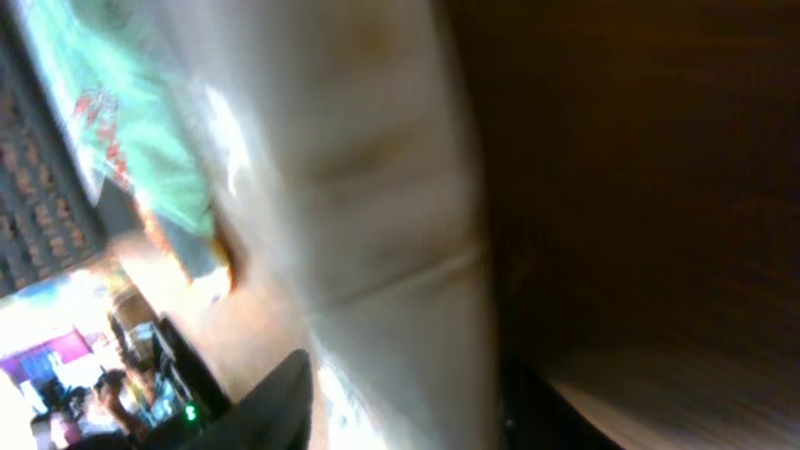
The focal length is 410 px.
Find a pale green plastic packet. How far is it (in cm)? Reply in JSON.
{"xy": [93, 44], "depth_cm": 14.2}
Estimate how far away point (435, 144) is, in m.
0.09
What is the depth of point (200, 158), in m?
0.18
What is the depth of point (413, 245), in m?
0.10
